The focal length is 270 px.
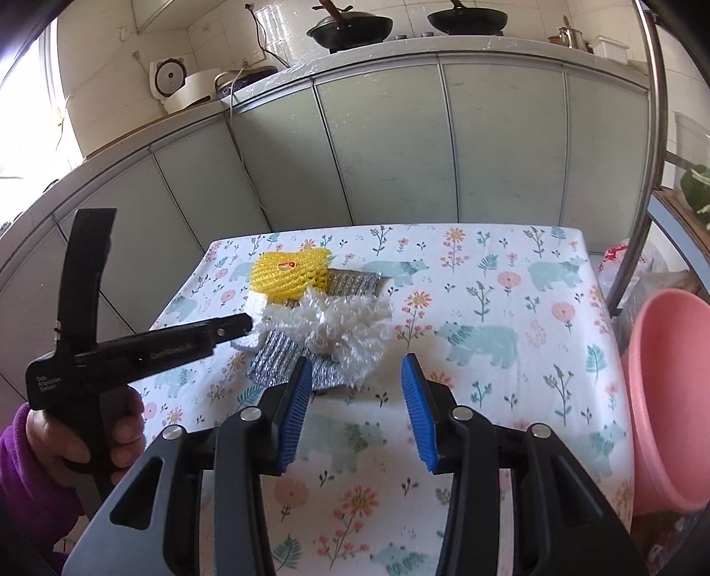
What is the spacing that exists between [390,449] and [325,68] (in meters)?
0.911

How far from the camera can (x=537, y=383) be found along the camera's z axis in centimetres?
15.1

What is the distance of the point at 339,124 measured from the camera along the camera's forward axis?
76.1 cm

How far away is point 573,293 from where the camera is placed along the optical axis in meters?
0.185

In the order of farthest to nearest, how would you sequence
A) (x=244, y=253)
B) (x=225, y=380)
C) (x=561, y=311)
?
(x=244, y=253)
(x=225, y=380)
(x=561, y=311)

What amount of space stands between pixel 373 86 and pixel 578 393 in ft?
2.824

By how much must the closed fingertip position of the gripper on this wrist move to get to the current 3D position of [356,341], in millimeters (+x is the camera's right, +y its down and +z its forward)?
(-1, -5, 43)

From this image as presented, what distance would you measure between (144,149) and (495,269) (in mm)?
869

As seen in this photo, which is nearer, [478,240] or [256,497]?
[256,497]

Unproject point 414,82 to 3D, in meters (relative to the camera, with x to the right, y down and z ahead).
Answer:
(0.168, -0.610, 0.606)

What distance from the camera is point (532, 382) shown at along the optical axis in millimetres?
153

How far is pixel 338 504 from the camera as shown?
0.128m

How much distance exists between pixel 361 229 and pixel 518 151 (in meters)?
0.706

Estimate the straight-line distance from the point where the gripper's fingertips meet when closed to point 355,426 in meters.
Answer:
0.064

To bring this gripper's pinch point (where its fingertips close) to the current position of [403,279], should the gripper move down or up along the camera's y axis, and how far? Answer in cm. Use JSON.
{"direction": "up", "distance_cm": 4.9}

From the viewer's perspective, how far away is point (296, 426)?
8.8cm

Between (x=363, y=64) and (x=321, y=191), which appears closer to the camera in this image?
(x=363, y=64)

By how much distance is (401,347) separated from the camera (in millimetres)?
204

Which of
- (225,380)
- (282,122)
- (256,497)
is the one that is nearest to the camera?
(256,497)

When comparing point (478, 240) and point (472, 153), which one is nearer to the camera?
point (478, 240)

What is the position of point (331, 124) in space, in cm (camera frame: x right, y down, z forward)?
(-8.1, -54.6, 76.4)

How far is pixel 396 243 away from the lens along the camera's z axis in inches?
11.43

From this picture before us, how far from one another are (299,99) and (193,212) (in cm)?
50.1

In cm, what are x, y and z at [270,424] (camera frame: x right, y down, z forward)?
(-2.7, 4.2, 7.7)

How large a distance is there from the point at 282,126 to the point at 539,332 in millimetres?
952

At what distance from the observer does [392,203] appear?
0.924 metres

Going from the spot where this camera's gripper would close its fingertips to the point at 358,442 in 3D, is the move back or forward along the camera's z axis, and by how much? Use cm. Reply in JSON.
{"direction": "forward", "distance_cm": 2.8}
